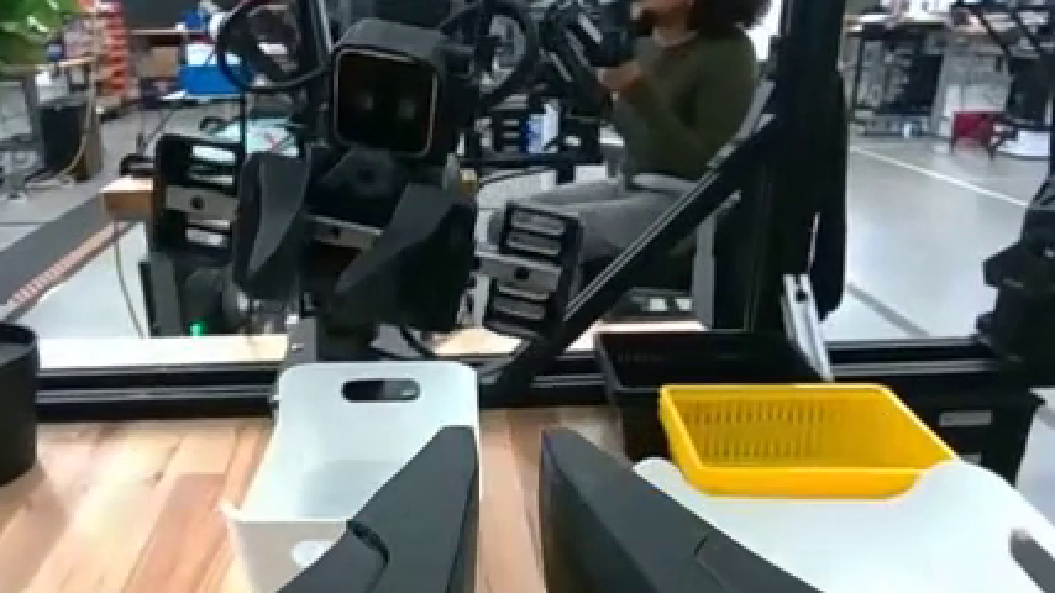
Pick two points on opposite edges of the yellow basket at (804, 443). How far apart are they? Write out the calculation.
True size ~ 16.5 cm
Edges: (668, 442), (940, 442)
Size in the image = 940 - 668 = 272 px
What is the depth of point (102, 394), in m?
0.697
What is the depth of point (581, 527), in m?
0.083
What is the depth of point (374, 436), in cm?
58.2
